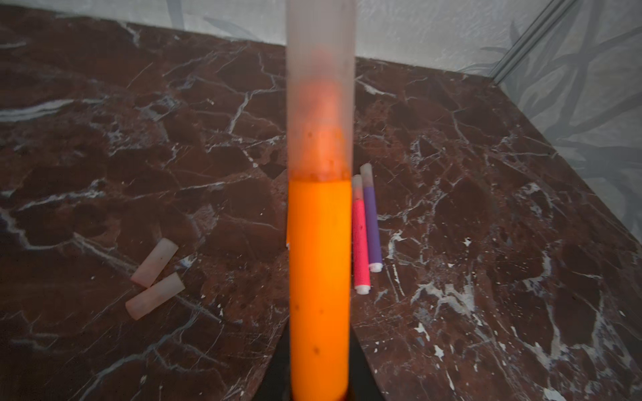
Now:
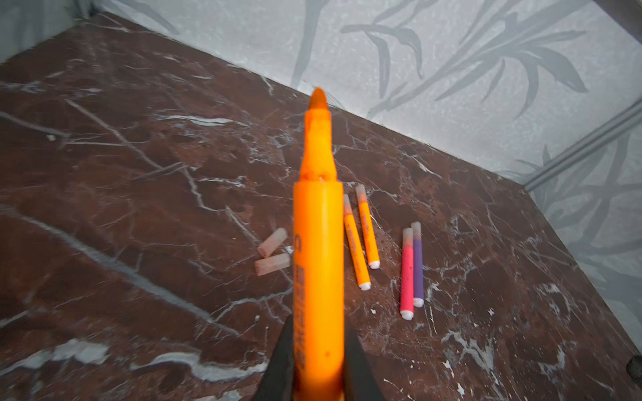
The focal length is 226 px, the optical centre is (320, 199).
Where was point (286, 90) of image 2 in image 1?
[161, 33]
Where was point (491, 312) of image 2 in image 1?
[467, 242]
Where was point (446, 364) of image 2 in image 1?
[419, 328]
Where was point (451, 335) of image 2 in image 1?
[423, 289]
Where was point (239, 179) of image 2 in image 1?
[93, 186]
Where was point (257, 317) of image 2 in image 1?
[143, 378]
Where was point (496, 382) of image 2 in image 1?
[479, 324]
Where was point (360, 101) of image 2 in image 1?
[274, 23]
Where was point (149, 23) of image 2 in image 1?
out of view
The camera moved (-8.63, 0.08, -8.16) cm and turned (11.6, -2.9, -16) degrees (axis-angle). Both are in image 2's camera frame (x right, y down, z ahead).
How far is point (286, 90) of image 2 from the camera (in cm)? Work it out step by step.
Same point in image 1: (161, 33)
Lens distortion: small, but non-square pixels can throw off triangulation
Depth by eye ≈ 48.2 cm
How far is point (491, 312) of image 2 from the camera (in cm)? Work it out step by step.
Same point in image 1: (467, 242)
Lens distortion: small, but non-square pixels can throw off triangulation
Depth by eye ≈ 35.0 cm
